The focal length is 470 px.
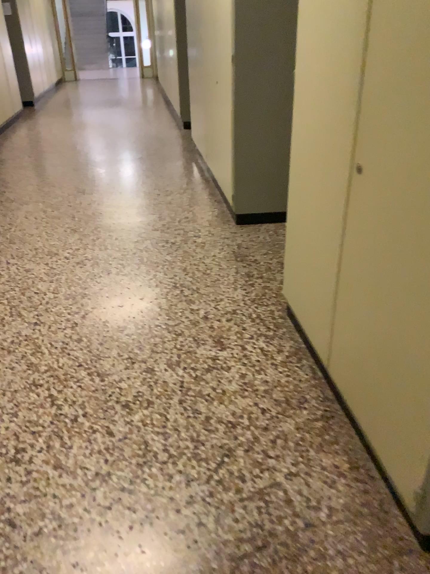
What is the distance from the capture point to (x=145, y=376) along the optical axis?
2.10m

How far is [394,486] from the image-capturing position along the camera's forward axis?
1.38m

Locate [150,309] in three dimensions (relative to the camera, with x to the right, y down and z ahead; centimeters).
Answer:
(-35, 16, 261)

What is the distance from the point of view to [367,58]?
131 cm

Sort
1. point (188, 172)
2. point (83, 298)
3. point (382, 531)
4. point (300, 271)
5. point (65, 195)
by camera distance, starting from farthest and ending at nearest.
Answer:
1. point (188, 172)
2. point (65, 195)
3. point (83, 298)
4. point (300, 271)
5. point (382, 531)

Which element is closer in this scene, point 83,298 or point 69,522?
point 69,522

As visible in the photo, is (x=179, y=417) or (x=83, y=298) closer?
(x=179, y=417)

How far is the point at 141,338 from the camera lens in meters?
2.36

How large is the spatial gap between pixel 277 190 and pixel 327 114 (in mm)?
1842

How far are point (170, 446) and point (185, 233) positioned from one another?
6.74 ft

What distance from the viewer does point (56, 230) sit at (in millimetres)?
3664

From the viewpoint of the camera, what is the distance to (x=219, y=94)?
3.62 meters

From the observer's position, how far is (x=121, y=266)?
3.09 metres

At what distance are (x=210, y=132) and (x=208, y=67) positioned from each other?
51 centimetres

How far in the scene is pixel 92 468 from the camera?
1.66 m

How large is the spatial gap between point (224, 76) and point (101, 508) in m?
2.97

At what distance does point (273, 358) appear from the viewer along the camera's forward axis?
2.19m

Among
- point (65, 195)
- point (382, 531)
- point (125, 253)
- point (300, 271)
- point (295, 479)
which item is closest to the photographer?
point (382, 531)

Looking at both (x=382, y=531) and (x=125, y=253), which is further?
(x=125, y=253)

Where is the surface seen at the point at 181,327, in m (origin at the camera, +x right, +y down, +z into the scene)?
(-0.17, 0.24, 2.44)

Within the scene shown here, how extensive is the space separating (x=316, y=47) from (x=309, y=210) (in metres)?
0.60

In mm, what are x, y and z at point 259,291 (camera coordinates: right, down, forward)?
(265, 62, 2744)

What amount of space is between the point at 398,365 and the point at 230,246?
212cm
